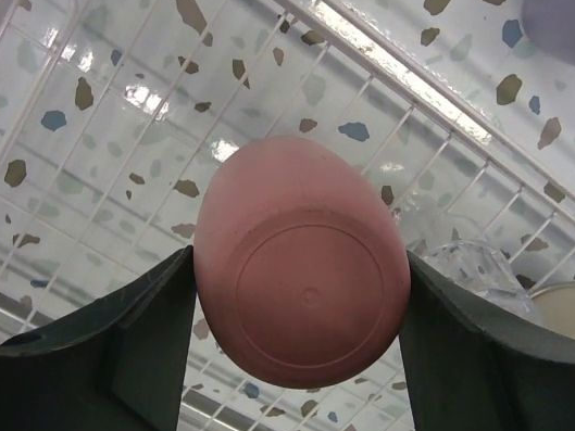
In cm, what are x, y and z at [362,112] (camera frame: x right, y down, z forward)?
(4.6, -6.4, 26.2)

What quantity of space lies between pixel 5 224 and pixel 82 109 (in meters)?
0.099

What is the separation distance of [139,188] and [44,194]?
62mm

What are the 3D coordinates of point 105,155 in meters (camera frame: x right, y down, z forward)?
(-0.115, -0.038, 0.273)

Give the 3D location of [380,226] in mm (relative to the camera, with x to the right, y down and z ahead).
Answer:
(25, 3, 113)

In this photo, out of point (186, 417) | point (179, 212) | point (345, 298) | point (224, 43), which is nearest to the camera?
point (345, 298)

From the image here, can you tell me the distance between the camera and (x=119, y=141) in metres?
0.270

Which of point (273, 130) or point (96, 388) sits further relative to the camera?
point (273, 130)

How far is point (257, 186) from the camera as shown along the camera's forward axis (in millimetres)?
121

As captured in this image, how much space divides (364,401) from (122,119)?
0.275 metres

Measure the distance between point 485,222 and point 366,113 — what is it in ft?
0.367

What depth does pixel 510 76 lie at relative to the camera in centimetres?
25.3

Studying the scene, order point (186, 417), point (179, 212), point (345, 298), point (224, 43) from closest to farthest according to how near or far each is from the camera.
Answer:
point (345, 298) < point (224, 43) < point (179, 212) < point (186, 417)

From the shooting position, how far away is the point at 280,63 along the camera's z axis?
9.94 inches

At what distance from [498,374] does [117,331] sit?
0.068 metres

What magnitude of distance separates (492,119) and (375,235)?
19.6 cm

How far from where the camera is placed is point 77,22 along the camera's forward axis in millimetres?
245

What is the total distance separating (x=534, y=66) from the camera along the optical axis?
0.251m

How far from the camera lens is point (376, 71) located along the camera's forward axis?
25.4cm

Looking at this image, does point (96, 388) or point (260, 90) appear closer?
point (96, 388)

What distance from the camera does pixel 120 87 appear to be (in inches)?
10.17

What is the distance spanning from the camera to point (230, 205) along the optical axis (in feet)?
0.392

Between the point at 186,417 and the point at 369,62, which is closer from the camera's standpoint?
the point at 369,62
